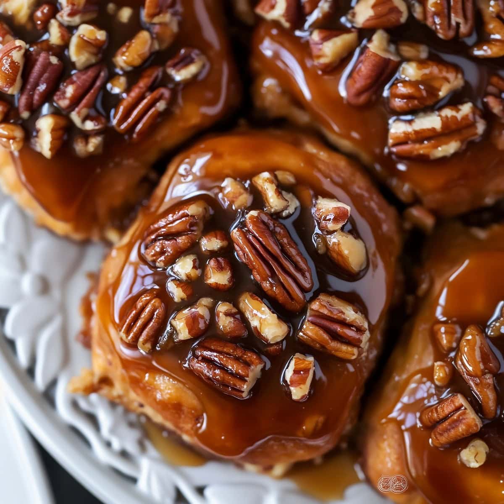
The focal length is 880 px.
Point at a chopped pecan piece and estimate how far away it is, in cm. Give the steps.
Location: (273, 259)
Edge pixels: (246, 217), (303, 305)
Size in the image = sqrt((303 - 246)**2 + (305 - 217)**2) = 105 px
Real size ~ 2.7 cm
Depth = focal length * real size / size in the image = 880 * 2.7 / 105 = 22.6 cm
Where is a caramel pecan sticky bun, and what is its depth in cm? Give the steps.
Location: (249, 299)
Edge pixels: (188, 440), (314, 140)
Size in the image = sqrt((314 - 188)**2 + (440 - 140)**2) = 325 px
Real size ~ 8.6 cm
Depth = focal length * real size / size in the image = 880 * 8.6 / 325 = 23.3 cm
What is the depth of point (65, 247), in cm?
27.3
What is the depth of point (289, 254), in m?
0.226
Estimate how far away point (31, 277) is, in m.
0.268
